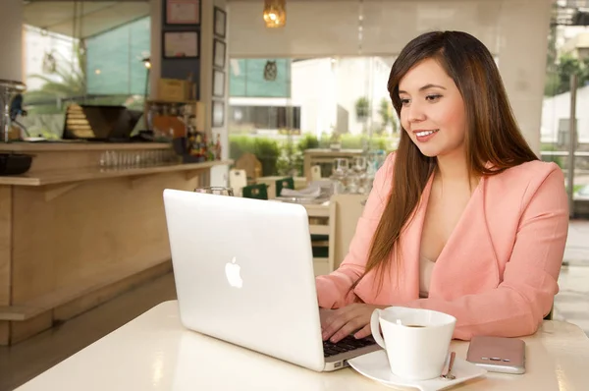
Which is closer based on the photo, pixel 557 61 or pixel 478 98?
pixel 478 98

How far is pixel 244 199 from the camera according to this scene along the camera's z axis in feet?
3.90

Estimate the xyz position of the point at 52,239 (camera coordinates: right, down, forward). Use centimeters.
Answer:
(-154, 28, 482)

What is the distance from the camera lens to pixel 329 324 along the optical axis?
1.38 meters

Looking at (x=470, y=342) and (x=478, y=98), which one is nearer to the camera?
(x=470, y=342)

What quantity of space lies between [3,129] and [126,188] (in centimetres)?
132

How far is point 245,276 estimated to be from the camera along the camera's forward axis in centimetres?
124

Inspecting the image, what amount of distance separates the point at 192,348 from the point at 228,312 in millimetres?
92

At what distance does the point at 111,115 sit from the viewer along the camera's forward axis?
605 cm

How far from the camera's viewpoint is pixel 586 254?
7.90 metres

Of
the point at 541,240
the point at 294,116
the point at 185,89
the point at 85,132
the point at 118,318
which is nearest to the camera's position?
the point at 541,240

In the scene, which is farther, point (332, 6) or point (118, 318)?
point (332, 6)

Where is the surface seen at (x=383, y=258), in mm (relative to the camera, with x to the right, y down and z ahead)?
(202, 144, 1718)

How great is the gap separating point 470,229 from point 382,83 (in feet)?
28.8

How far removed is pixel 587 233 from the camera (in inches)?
323

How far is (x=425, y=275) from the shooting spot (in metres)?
1.75

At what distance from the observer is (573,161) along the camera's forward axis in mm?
8523

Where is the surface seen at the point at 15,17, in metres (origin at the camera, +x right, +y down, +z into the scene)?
(-2.58, -1.65, 6.99)

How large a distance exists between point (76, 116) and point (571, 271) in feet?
15.3

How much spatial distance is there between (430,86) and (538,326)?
55 centimetres

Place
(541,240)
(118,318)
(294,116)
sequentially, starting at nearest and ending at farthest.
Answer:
(541,240) → (118,318) → (294,116)

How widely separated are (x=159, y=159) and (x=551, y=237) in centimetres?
568

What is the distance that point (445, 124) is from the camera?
163cm
